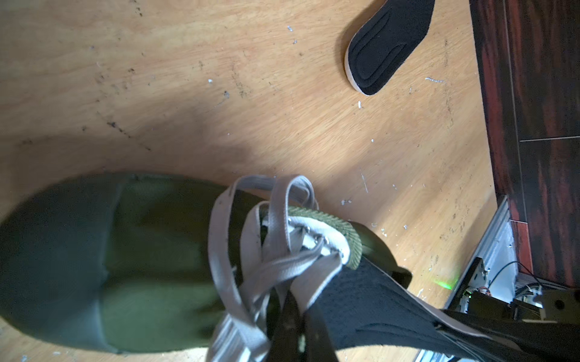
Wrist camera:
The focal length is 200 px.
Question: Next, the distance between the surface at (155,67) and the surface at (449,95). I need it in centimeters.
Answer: The surface at (449,95) lies at a distance from the surface at (155,67) of about 43.6 cm.

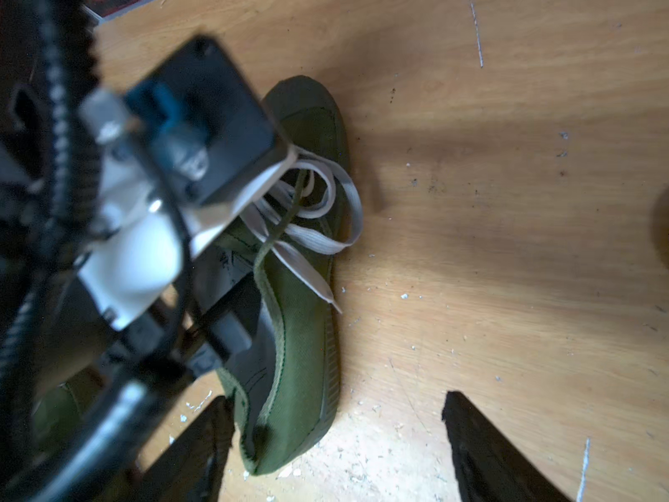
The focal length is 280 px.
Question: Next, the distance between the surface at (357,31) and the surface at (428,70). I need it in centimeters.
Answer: The surface at (428,70) lies at a distance from the surface at (357,31) of about 7.9 cm.

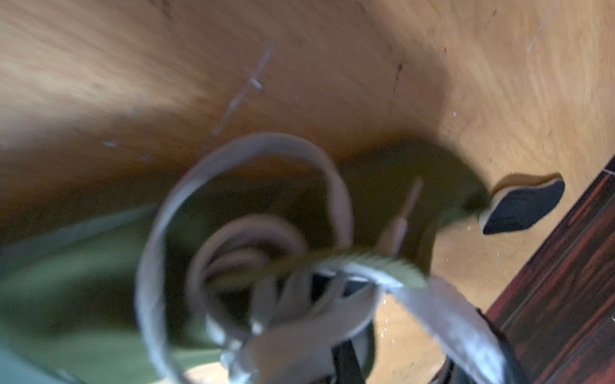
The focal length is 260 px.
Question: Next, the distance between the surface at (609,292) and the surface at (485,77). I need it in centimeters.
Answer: The surface at (485,77) lies at a distance from the surface at (609,292) of about 57.0 cm.

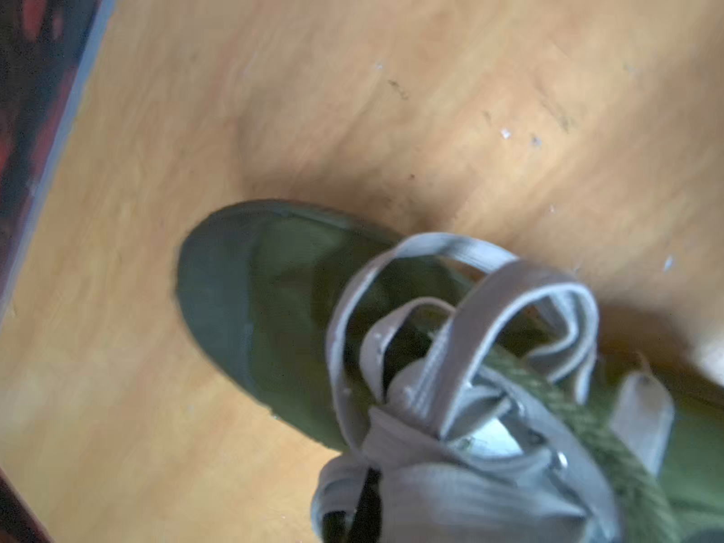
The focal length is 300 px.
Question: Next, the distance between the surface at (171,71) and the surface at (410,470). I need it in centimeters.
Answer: The surface at (410,470) lies at a distance from the surface at (171,71) of about 23.7 cm.

